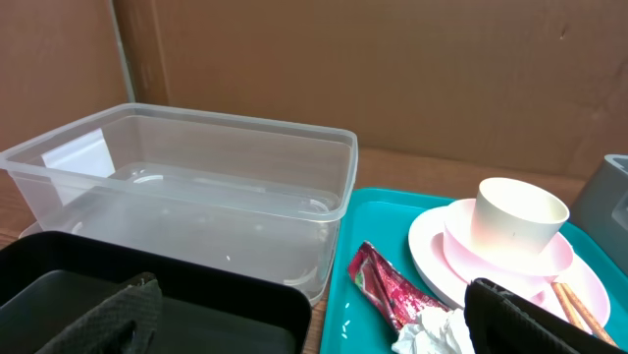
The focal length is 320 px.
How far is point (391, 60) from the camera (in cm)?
53.9
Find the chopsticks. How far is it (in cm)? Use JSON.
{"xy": [574, 305], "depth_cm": 27.1}
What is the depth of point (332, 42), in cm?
54.8
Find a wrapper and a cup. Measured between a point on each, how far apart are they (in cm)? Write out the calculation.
Wrapper: at (387, 285), depth ≈ 27.9 cm
Cup: at (517, 218), depth ≈ 27.3 cm
Difference in the image plane ≈ 12.6 cm
Depth difference = 27.9 − 27.3 = 0.6 cm
Distance = √(difference in the image plane² + depth difference²) = √(12.6² + 0.6²) = 12.6 cm
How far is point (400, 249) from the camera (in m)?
0.364
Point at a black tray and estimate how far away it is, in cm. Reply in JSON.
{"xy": [196, 295], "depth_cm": 27.5}
